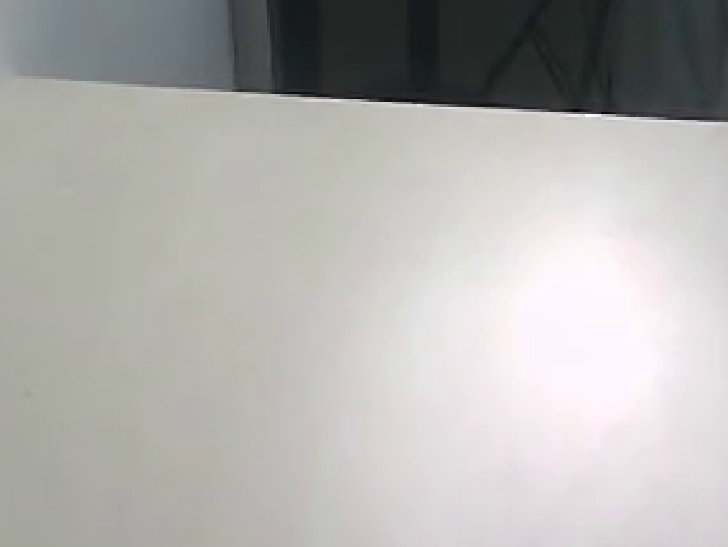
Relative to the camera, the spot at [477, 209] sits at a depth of 711 millimeters.
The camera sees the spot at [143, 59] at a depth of 1136 millimeters.
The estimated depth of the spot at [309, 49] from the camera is 1844 millimeters.
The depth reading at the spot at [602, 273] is 647 millimeters.
